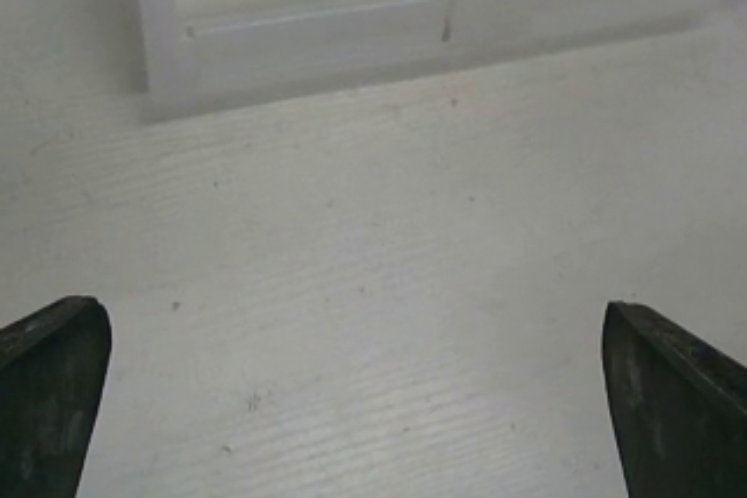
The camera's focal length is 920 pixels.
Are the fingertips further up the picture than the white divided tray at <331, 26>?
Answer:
No.
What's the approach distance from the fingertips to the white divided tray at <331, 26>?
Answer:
Close to 6.2 inches.
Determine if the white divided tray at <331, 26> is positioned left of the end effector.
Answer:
Yes.
